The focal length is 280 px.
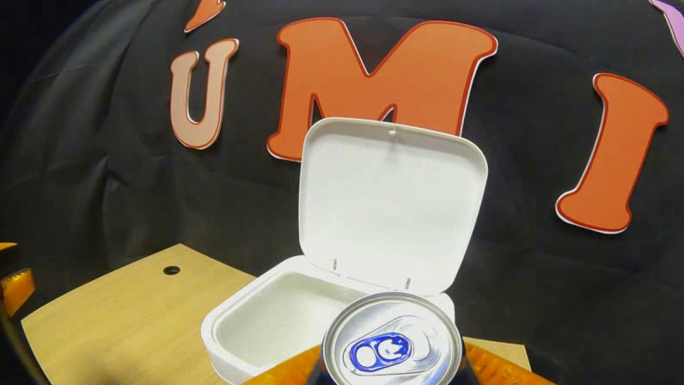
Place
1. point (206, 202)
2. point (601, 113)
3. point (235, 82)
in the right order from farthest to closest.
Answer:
point (206, 202)
point (235, 82)
point (601, 113)

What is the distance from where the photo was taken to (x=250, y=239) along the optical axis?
1.940 ft

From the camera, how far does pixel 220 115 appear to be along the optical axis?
500mm

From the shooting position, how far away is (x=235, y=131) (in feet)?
1.633

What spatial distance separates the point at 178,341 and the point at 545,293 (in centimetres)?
70.7

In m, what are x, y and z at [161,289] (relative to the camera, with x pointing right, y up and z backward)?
(-0.470, -0.245, -0.540)

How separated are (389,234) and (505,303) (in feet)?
1.091

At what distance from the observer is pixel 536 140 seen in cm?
29.8

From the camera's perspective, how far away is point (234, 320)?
20.8cm

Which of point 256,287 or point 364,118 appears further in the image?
point 364,118

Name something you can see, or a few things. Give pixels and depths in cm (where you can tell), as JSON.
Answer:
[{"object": "bin", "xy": [283, 323]}, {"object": "blue pop can", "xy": [393, 351], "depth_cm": 9.7}]

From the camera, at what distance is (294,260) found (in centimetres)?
31.2

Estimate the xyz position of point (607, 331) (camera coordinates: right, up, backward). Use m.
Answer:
(0.533, -0.304, -0.283)

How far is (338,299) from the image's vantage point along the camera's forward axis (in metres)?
0.288

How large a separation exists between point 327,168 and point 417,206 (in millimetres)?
100

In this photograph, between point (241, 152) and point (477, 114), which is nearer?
point (477, 114)

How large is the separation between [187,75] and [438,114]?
0.561m

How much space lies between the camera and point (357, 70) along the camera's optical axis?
358 mm
